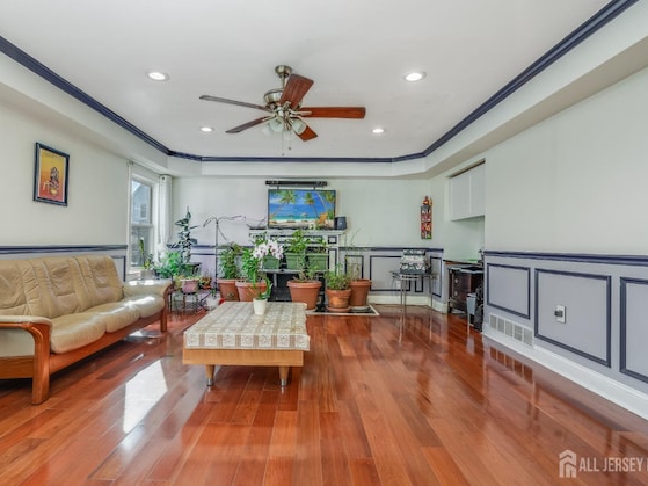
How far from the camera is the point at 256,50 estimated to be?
267cm

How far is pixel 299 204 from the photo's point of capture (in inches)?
253

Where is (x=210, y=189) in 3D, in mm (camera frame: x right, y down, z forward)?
(-2127, -996, 6496)

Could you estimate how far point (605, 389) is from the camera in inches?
105

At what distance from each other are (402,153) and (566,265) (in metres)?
3.28

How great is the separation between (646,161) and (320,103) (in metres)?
2.69

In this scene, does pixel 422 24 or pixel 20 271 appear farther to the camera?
pixel 20 271

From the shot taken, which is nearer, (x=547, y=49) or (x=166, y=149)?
(x=547, y=49)

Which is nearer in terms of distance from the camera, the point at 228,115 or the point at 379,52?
the point at 379,52

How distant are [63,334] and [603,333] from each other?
4028 millimetres

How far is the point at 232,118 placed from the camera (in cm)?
418

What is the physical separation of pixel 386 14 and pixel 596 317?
8.91 feet

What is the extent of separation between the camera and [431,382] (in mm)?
2870

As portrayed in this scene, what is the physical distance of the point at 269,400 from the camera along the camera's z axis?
2.47m

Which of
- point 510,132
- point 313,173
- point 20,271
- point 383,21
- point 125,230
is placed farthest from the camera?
point 313,173

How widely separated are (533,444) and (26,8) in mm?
4046

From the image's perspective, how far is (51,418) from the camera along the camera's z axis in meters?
2.13

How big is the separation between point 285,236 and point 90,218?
10.0 feet

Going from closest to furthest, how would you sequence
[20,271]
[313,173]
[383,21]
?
[383,21]
[20,271]
[313,173]

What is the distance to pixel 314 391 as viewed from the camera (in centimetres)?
264

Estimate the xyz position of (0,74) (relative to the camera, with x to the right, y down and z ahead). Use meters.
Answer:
(-2.45, -1.27, 2.57)

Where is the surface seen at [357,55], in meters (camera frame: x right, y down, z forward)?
(0.26, -1.47, 2.77)

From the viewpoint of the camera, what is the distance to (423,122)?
4347 millimetres
